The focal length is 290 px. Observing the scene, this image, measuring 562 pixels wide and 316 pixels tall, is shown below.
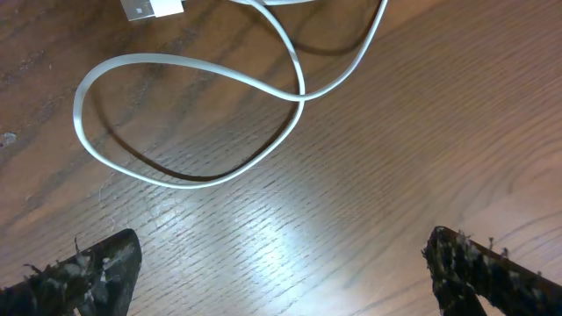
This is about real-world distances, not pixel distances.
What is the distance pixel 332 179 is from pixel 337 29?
0.09 m

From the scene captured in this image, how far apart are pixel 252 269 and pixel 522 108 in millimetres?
234

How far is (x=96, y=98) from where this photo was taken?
0.464 feet

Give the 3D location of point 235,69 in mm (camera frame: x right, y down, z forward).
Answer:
(-23, -47, 152)

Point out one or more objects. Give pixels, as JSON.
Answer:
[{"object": "white plug", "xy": [151, 9]}]

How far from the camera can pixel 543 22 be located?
189 mm

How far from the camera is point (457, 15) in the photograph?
17.2cm

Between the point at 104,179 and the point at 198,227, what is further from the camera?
the point at 198,227

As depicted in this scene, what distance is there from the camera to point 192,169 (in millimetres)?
167

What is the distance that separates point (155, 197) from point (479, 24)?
8.94 inches

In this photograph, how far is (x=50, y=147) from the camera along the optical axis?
0.14 metres

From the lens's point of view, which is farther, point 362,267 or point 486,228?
point 486,228

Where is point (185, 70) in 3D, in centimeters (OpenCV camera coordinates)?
(-4.8, -4.5, 14.7)

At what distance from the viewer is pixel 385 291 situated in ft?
0.84

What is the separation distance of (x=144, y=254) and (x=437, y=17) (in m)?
0.23

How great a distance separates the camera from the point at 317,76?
0.17 metres

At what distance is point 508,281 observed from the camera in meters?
0.06
